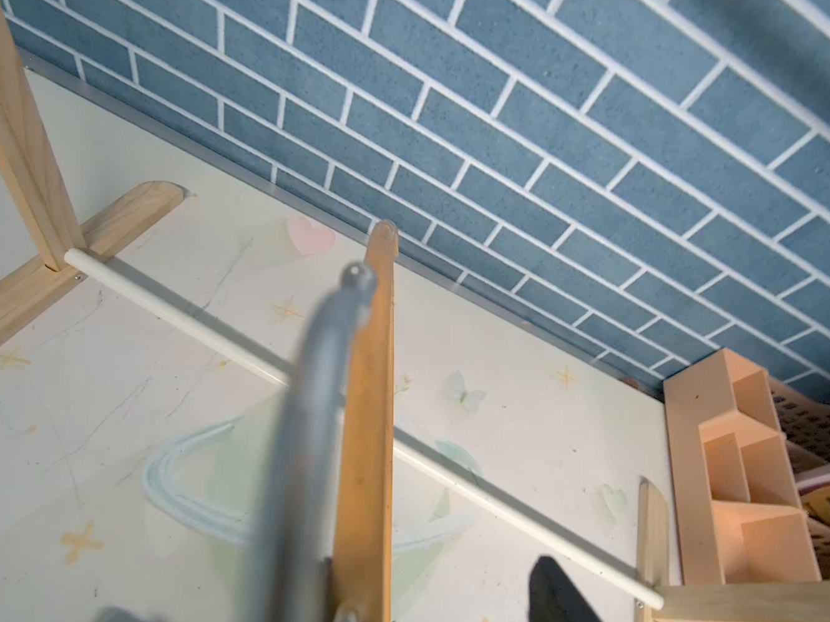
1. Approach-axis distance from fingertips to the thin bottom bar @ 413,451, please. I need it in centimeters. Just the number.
23.0
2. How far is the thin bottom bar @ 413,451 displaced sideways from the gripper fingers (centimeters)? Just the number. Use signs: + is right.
-1.5
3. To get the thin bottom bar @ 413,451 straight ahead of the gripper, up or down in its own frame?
down
